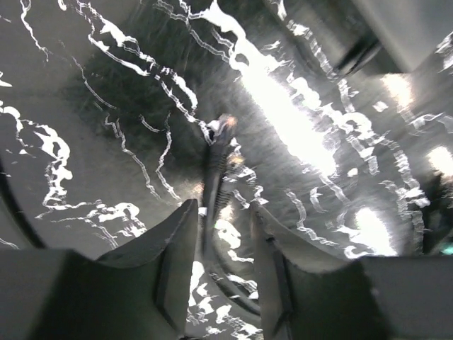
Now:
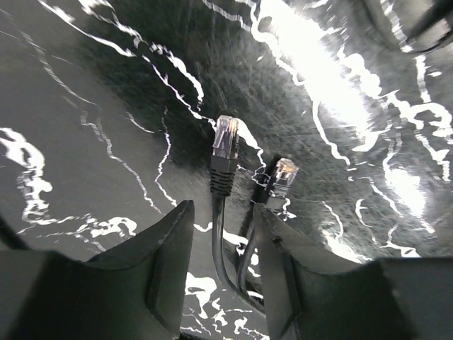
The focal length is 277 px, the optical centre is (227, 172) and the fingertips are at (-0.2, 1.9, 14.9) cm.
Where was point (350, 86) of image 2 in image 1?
[298, 100]
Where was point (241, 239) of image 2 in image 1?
[226, 223]
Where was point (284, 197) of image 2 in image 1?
[257, 186]
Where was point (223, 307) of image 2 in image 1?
[210, 293]
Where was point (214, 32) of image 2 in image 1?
[205, 61]
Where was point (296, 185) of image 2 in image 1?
[266, 176]
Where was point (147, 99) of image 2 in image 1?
[156, 105]
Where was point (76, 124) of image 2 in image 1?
[100, 123]
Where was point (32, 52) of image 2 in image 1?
[76, 69]
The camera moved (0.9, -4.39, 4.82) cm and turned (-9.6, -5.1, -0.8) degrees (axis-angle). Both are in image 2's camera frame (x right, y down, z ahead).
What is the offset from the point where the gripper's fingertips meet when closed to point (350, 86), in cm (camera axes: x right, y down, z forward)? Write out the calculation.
In image 1: (298, 100)
Lens distortion: small
With the camera's turn undone = (298, 100) rotated by (9.6, 5.1, 0.8) degrees = (332, 46)
Shift in y = 46 - 86 = -40 px
Pixels from centre = 46 - 172 = -126 px
Depth = (focal length * move down - pixels from centre * move ahead) / shift = (277 * (-4.39) - (-126) * 4.82) / (-40) = (-1216.03 - (-607.32)) / (-40) = -608.71 / (-40) = 15.2 cm
Right of the camera = (x - centre x) * depth / focal length = (350 - 227) * 15.2 / 277 = 6.7 cm
Down from the camera = (y - centre y) * depth / focal length = (86 - 172) * 15.2 / 277 = -4.7 cm
From the fingertips = (right, down, depth) - fingertips = (6.7, -4.7, 15.2) - (-0.2, 1.9, 14.9) = (6.9, -6.6, 0.3) cm
Would closing now pinch that exact spot? no
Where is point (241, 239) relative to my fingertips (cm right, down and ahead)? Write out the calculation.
In image 1: (226, 223)
Lens distortion: small
With the camera's turn undone = (226, 223) rotated by (9.6, 5.1, 0.8) degrees = (250, 176)
Shift in y = 176 - 239 = -63 px
Pixels from centre = 176 - 172 = 4 px
Depth = (focal length * move down - pixels from centre * move ahead) / shift = (277 * (-4.39) - 4 * 4.82) / (-63) = (-1216.03 - 19.28) / (-63) = -1235.31 / (-63) = 19.6 cm
Right of the camera = (x - centre x) * depth / focal length = (241 - 227) * 19.6 / 277 = 1.0 cm
Down from the camera = (y - centre y) * depth / focal length = (239 - 172) * 19.6 / 277 = 4.7 cm
From the fingertips = (right, down, depth) - fingertips = (1.0, 4.7, 19.6) - (-0.2, 1.9, 14.9) = (1.2, 2.8, 4.7) cm
Would closing now pinch that exact spot? no
